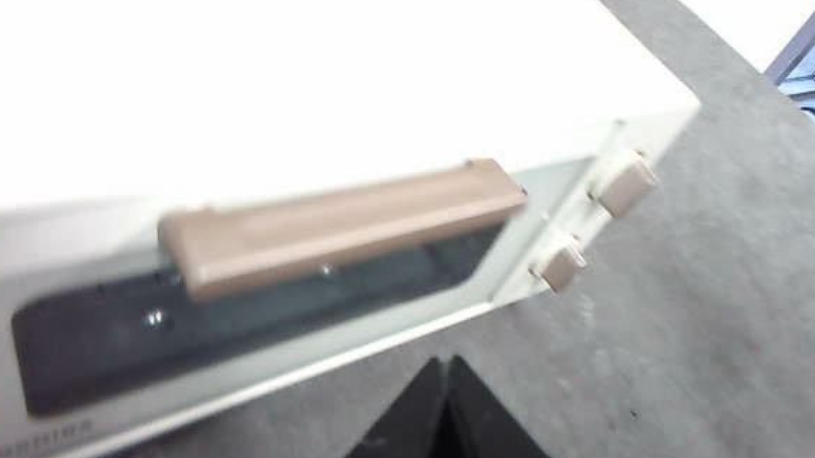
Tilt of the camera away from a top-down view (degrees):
45
